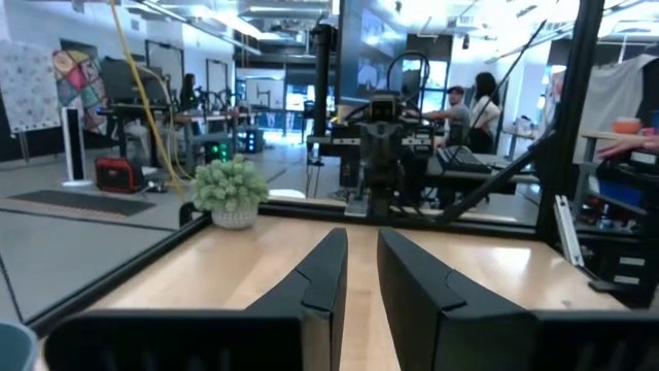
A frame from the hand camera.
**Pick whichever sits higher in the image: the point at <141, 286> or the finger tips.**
the finger tips

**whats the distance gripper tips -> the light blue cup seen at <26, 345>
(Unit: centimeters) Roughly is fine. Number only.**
22

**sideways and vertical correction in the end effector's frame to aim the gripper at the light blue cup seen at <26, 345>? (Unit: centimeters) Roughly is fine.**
19 to the left, 10 down

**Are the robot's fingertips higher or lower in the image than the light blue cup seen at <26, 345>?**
higher

